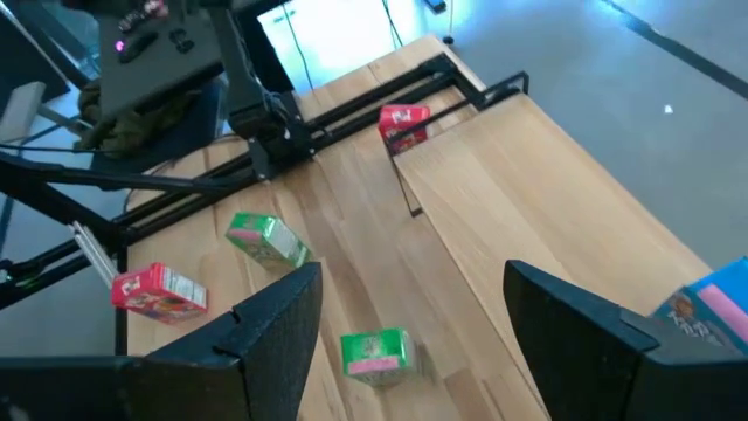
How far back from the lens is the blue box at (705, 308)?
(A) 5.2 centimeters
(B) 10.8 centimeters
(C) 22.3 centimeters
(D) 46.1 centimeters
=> C
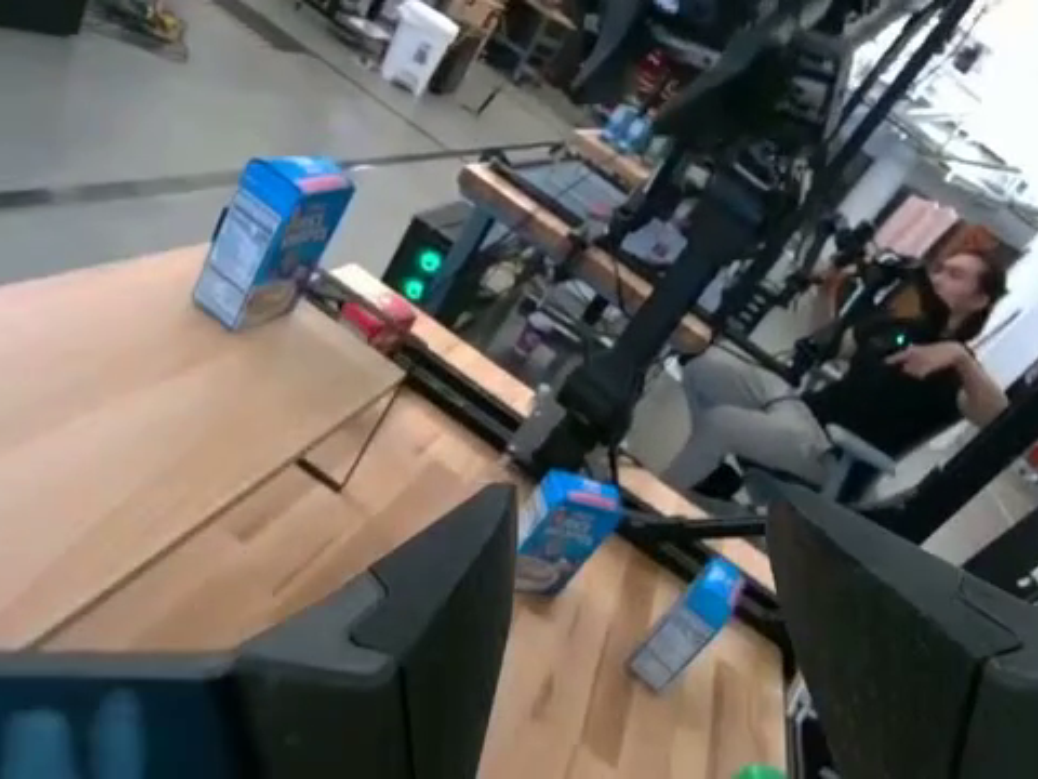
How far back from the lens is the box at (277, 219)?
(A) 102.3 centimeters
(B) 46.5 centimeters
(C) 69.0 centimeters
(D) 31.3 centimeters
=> B
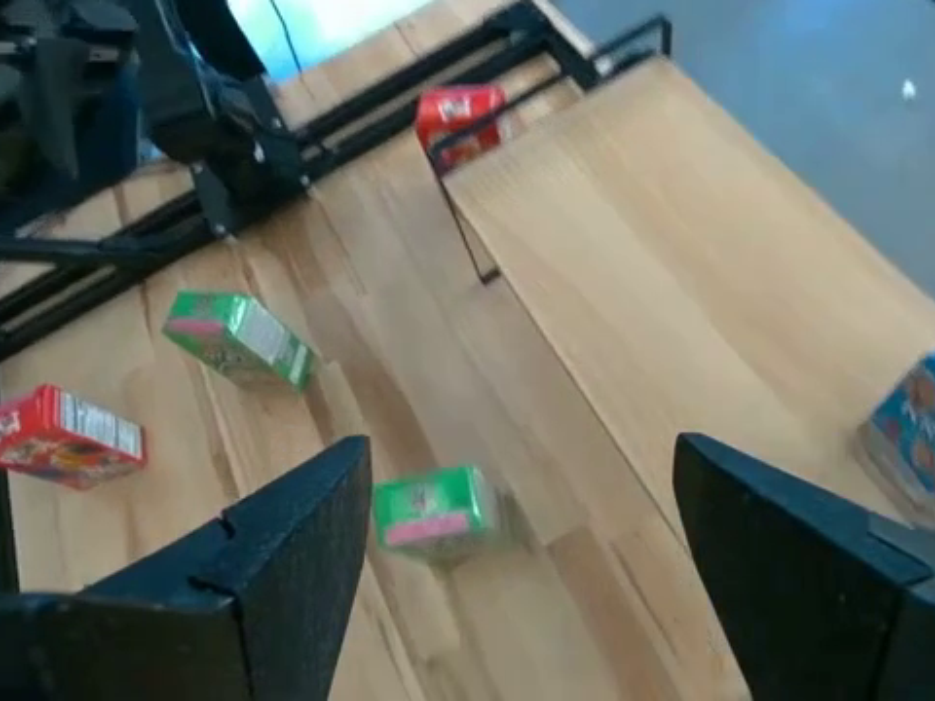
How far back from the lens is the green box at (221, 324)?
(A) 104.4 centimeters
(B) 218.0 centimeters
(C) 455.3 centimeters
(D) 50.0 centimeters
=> D
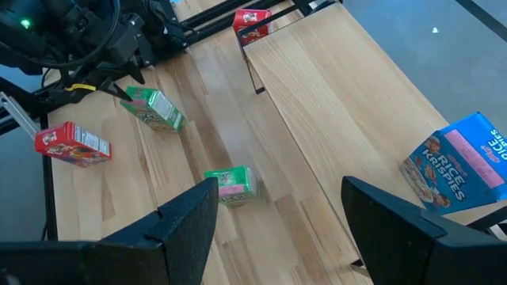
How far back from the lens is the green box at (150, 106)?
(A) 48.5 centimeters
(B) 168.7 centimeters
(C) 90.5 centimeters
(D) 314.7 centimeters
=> A
